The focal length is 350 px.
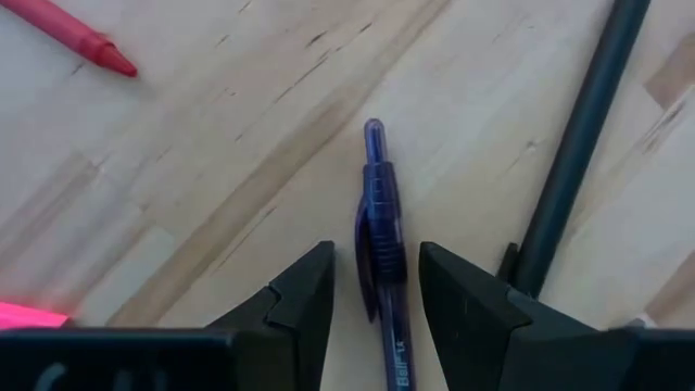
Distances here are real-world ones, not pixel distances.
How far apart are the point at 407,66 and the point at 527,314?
0.080m

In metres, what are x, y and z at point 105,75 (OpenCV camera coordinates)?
(-0.070, -0.036, 0.100)

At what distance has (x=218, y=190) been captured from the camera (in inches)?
4.15

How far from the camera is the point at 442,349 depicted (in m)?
0.088

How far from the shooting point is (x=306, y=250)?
0.109 meters

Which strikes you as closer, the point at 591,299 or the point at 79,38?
the point at 79,38

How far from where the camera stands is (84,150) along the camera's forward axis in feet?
0.329

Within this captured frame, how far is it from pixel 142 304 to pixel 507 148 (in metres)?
0.125

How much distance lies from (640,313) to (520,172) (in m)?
0.069

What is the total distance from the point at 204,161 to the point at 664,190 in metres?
0.157

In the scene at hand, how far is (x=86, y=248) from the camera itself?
101mm

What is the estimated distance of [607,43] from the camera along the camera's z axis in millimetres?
117

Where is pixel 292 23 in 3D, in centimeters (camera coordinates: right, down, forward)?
(-1.7, -5.3, 10.6)

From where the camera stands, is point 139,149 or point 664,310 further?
point 664,310

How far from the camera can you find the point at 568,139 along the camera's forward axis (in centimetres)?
11.7

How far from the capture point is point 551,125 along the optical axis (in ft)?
0.388
